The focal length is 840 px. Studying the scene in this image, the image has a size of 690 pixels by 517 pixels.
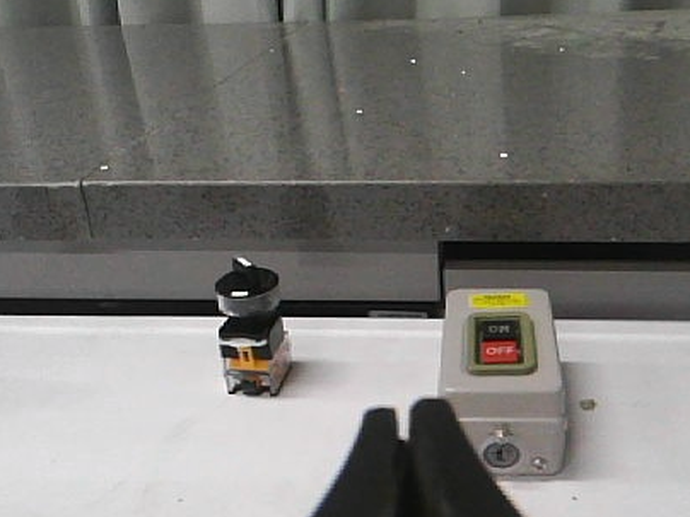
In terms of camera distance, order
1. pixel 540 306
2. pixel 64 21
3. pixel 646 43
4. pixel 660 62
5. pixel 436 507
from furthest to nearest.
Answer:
pixel 64 21
pixel 646 43
pixel 660 62
pixel 540 306
pixel 436 507

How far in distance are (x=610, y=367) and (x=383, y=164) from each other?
184 millimetres

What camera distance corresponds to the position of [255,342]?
453mm

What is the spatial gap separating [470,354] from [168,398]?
17.9 centimetres

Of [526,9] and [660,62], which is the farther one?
[526,9]

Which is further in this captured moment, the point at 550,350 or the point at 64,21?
the point at 64,21

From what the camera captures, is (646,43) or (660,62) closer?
(660,62)

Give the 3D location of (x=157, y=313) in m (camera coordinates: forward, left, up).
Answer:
(0.578, 0.125, -0.037)

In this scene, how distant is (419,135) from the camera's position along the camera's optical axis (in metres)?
0.58

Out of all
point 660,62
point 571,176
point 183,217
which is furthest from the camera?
point 660,62

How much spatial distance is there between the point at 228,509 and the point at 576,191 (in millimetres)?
255

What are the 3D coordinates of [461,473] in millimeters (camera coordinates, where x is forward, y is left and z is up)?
(91, -13, -23)

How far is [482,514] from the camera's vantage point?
83 mm

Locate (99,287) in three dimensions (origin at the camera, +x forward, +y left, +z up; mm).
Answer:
(577, 163, -19)

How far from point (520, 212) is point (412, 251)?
0.251 feet

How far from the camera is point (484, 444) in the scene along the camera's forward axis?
1.262 ft

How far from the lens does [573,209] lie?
0.48 meters

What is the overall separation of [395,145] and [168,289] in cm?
17.9

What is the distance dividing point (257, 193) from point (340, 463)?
178 mm

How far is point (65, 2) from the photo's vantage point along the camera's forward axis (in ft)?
3.79

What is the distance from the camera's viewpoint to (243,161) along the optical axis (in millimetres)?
554

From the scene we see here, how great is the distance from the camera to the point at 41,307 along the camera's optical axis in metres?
0.59

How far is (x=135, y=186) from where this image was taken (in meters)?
0.53
